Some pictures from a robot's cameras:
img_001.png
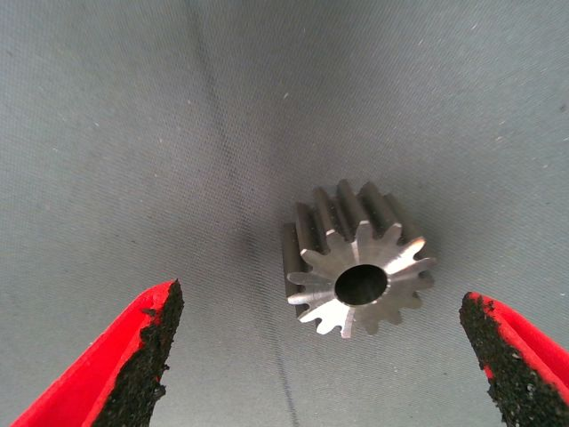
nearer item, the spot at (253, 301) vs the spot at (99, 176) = the spot at (99, 176)
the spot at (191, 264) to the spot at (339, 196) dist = 5.5 cm
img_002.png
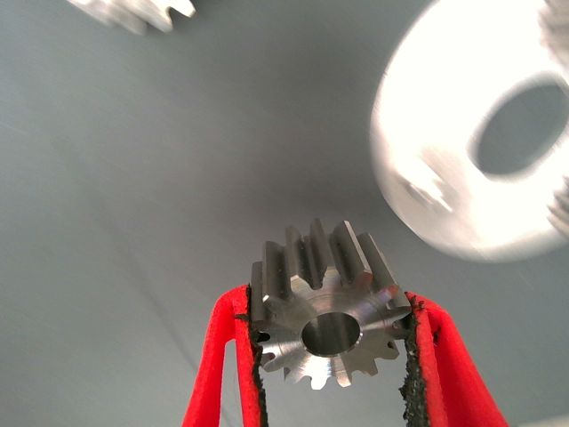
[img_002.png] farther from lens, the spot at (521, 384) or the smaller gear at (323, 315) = the spot at (521, 384)
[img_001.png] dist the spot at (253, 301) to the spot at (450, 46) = 10.2 cm
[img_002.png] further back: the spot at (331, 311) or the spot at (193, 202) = the spot at (193, 202)
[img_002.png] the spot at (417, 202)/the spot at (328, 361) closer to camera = the spot at (328, 361)
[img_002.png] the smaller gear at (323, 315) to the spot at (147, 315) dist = 15.8 cm
